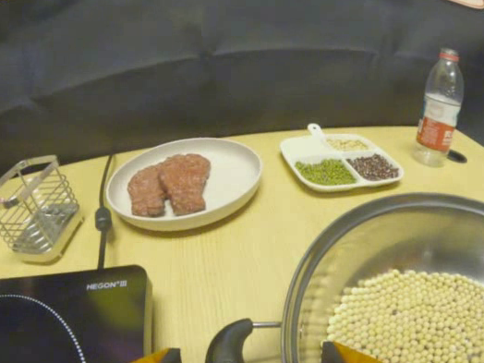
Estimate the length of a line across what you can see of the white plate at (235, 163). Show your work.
Physical size ≈ 20.9 cm
Edges: (107, 201), (262, 167)
Size in the image = √((262 − 107)² + (201 − 167)²) = 159 px
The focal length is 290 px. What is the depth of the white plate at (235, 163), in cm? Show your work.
Distance = focal length × physical size / size in the image = 290 × 20.9 / 159 = 38.1 cm
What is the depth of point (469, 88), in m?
0.493
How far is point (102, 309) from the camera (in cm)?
18.6
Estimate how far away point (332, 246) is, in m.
0.200
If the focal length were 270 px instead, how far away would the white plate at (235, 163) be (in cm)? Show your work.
Distance = focal length × physical size / size in the image = 270 × 20.9 / 159 = 35.5 cm
